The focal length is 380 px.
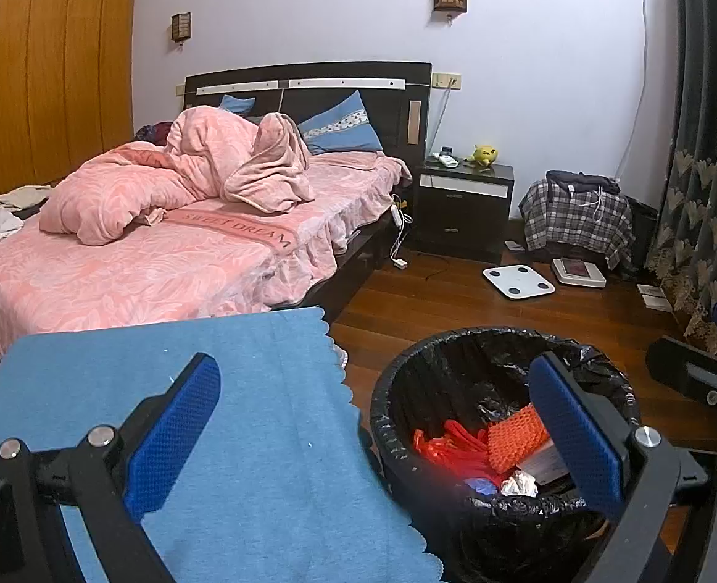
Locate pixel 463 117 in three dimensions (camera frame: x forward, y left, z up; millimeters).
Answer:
(1974, -604, 1002)

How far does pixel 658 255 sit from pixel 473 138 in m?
1.263

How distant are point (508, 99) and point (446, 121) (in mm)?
393

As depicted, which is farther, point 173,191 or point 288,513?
point 173,191

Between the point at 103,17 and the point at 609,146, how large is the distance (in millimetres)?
4089

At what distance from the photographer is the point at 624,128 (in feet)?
5.291

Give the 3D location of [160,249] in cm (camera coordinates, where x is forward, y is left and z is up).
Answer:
(94.5, 54.8, 10.5)

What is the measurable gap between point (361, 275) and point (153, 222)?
0.900 metres

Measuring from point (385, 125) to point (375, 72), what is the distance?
0.343 meters

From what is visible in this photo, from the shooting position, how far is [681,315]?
4.249ft

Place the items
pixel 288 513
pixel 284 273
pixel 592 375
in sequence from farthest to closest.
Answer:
pixel 284 273
pixel 592 375
pixel 288 513

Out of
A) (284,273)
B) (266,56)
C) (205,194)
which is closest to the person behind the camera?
(284,273)

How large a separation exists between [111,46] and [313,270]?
3204 mm

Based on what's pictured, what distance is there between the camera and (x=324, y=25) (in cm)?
198.1

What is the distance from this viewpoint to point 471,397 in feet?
1.851

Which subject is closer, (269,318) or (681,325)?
(269,318)

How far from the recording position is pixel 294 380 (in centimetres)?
48.5

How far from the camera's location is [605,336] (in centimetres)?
134.4

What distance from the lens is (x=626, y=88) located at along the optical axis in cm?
150.7

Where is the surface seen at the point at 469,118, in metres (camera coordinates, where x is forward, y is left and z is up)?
(1.963, -0.642, 0.987)

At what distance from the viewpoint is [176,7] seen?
88.69 inches

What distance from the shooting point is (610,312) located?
4.905 ft

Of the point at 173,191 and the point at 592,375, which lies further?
the point at 173,191
